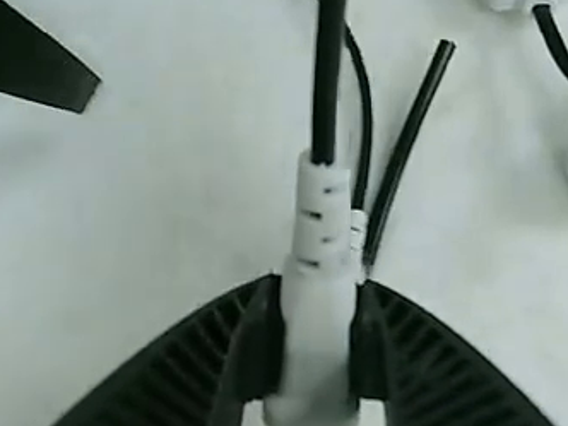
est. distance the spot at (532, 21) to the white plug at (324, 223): 17.0 centimetres
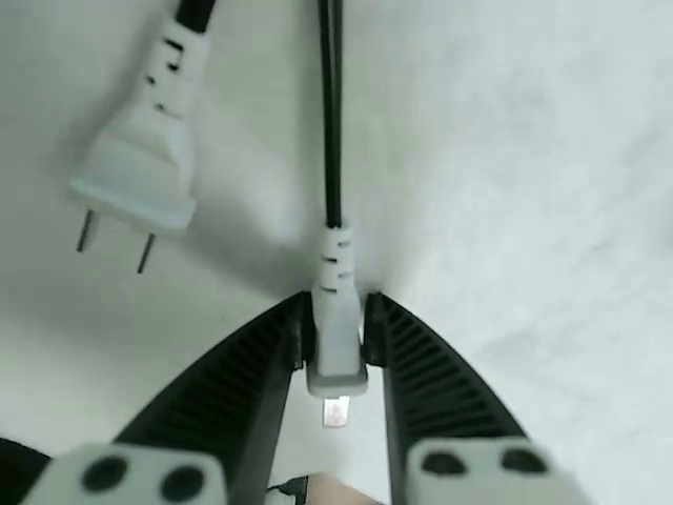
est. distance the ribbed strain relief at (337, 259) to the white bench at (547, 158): 4.9 centimetres
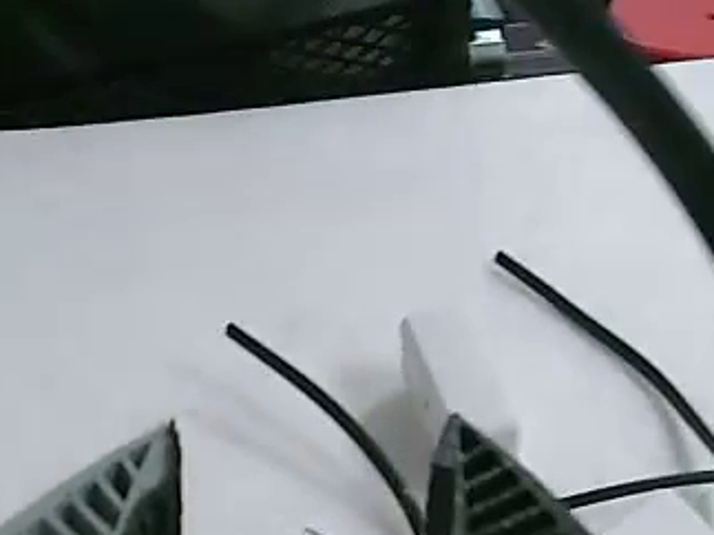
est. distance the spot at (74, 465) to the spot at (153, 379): 4.3 centimetres
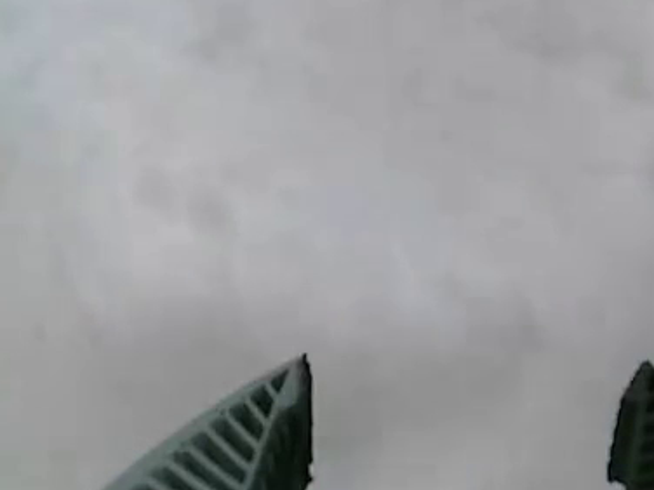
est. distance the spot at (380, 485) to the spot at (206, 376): 4.1 centimetres
